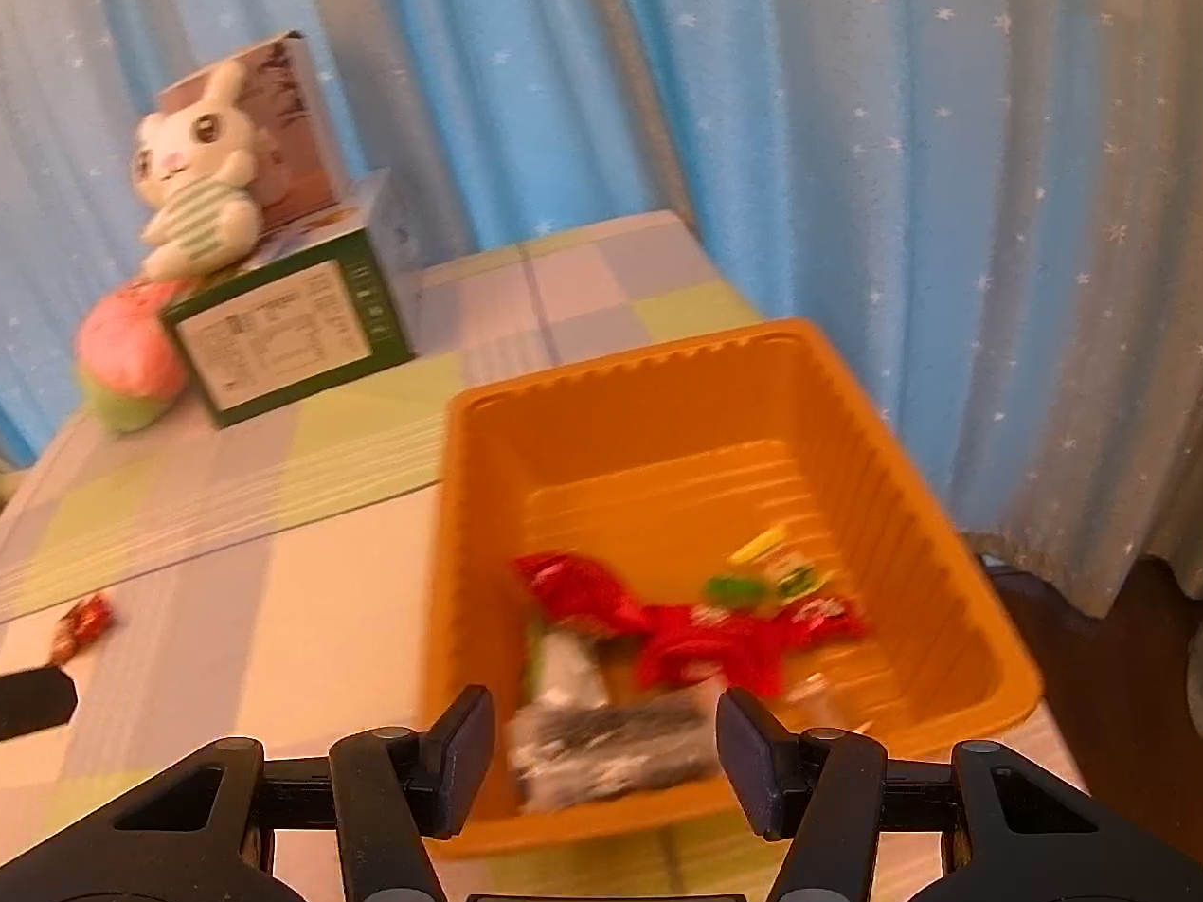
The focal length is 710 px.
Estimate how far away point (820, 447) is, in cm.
37.0
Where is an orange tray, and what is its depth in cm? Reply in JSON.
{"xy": [646, 460], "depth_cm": 42.7}
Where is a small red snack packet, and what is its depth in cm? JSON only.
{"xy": [578, 593], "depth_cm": 31.1}
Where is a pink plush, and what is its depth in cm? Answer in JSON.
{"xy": [125, 349], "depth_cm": 56.8}
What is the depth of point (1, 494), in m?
1.08
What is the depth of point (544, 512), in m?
0.42
